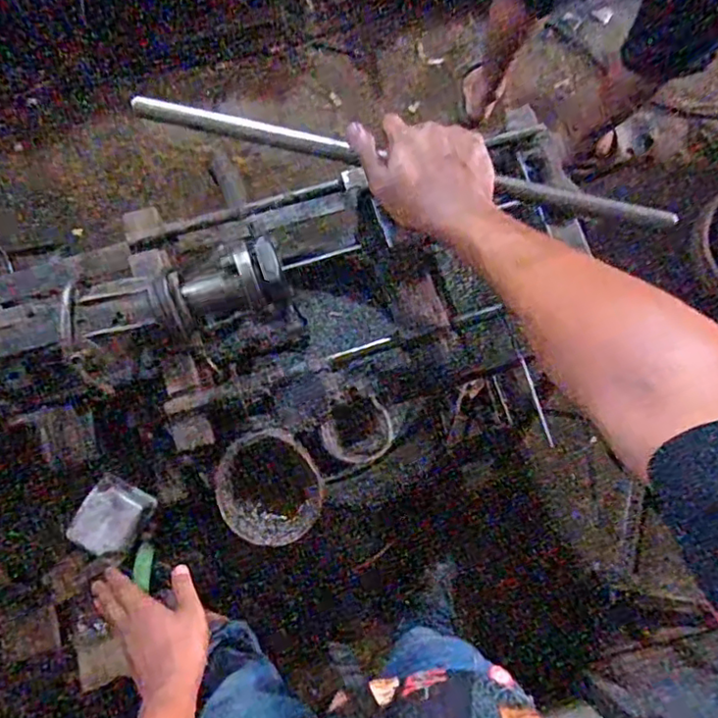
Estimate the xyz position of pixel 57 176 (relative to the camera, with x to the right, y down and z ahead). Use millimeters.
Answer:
(-762, -462, 1534)

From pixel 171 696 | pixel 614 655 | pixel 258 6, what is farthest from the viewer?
pixel 258 6

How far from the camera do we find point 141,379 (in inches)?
26.44

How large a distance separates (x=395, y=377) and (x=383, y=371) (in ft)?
0.054

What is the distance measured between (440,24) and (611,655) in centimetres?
143.9

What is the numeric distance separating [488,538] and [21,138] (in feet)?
4.943

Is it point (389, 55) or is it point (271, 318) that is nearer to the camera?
point (271, 318)

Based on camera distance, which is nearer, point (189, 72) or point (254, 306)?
point (254, 306)

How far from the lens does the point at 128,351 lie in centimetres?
65.5

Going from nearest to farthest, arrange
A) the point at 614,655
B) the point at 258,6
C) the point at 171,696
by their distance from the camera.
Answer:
the point at 171,696 < the point at 614,655 < the point at 258,6

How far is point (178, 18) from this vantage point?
4.861 feet

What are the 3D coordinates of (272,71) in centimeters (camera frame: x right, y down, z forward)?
(-22.2, -73.7, 155.4)

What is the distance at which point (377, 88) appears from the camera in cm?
158.6

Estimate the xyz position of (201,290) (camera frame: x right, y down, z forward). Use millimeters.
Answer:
(-171, -74, 658)

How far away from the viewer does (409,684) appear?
544 millimetres

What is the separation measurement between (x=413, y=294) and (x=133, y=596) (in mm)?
416

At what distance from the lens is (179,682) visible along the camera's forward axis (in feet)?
1.652

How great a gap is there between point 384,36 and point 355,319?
114.4 centimetres

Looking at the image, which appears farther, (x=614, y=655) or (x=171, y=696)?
(x=614, y=655)

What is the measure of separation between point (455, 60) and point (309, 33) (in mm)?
375

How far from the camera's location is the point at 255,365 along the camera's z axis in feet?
2.242

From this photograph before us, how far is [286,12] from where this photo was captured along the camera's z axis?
1.509m

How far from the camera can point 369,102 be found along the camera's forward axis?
1602 mm
